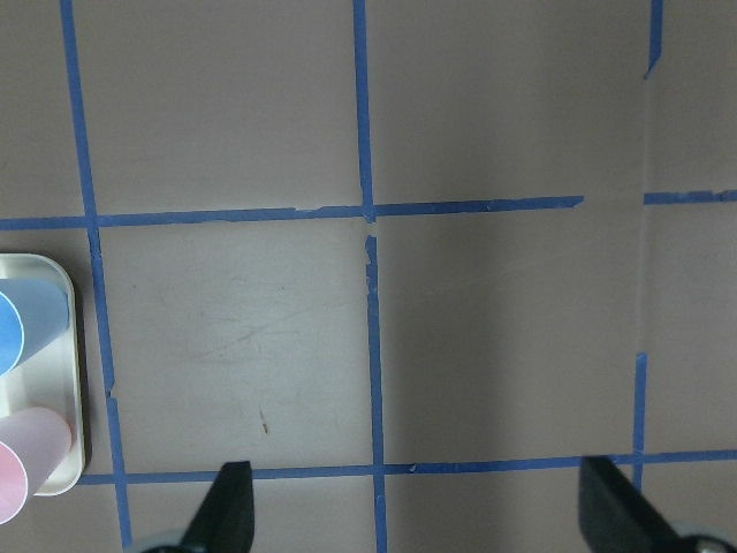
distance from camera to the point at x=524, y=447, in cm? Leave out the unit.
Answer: 48.9
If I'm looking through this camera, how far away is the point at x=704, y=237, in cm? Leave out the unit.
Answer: 46.1
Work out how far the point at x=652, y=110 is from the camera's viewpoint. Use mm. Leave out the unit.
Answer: 445
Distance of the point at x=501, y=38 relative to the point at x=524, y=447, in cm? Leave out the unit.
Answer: 35.6
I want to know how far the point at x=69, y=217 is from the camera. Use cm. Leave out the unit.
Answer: 45.6
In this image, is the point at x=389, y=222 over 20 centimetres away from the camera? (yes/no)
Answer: yes
